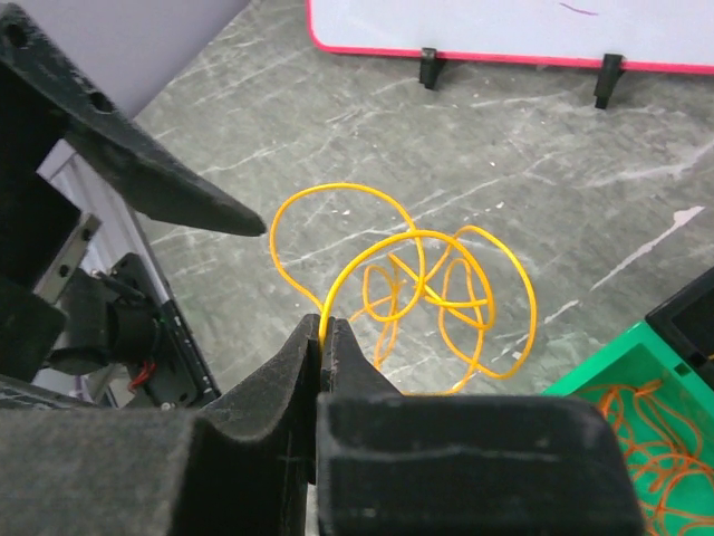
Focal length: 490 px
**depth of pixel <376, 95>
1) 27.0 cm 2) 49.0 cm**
2

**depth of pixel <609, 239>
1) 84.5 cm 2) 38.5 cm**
2

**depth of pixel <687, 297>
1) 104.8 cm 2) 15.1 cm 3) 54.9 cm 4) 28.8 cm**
4

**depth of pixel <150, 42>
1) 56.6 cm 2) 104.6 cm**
1

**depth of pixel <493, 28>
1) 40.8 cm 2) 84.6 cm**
1

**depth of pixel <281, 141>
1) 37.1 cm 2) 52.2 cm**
2

